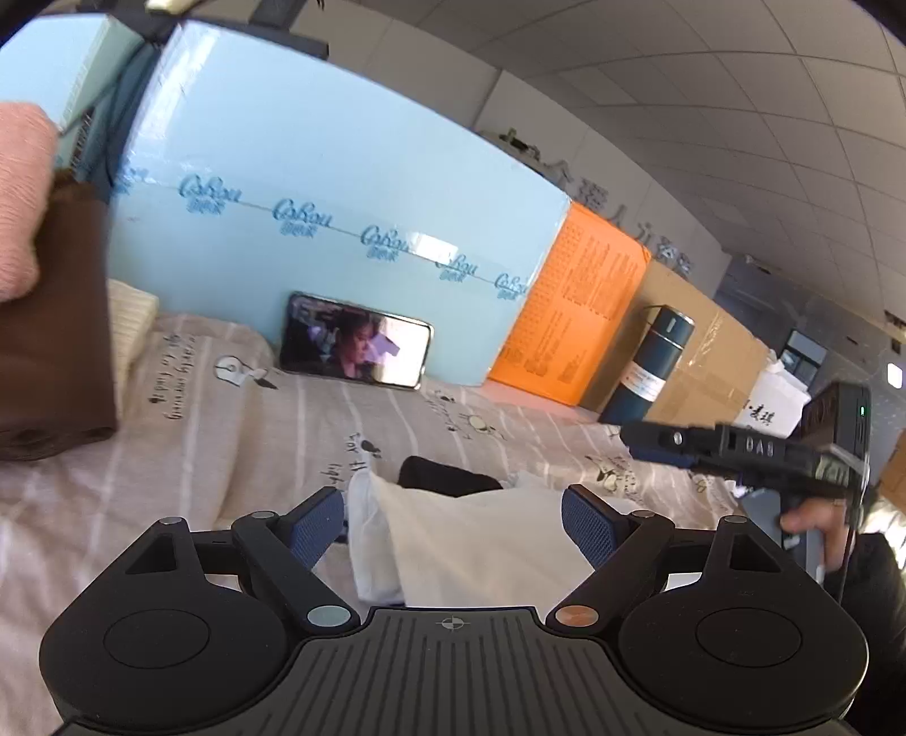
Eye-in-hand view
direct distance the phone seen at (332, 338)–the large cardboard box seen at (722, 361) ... 72 centimetres.
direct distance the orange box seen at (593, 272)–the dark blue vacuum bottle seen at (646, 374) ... 18 centimetres.
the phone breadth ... 7 centimetres.
